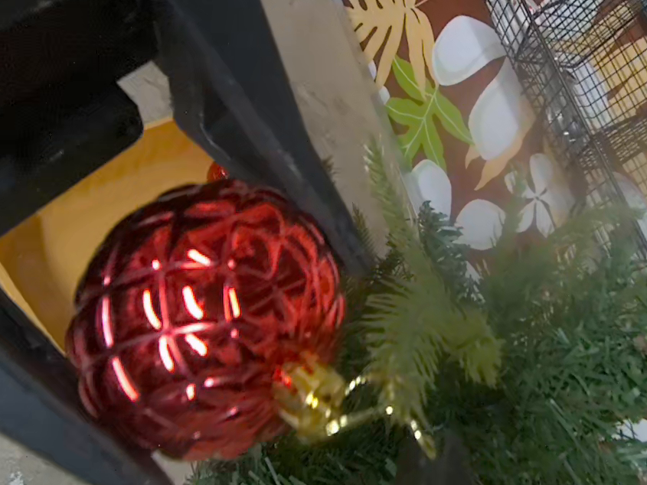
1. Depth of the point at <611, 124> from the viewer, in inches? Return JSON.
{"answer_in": 19.3}
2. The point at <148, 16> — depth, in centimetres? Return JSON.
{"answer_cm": 12.2}
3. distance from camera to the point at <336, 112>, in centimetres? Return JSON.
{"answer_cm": 69.5}
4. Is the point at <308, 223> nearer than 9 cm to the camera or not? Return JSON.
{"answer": false}
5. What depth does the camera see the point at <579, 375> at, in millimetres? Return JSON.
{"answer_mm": 194}
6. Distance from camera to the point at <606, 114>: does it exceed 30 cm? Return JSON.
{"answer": true}
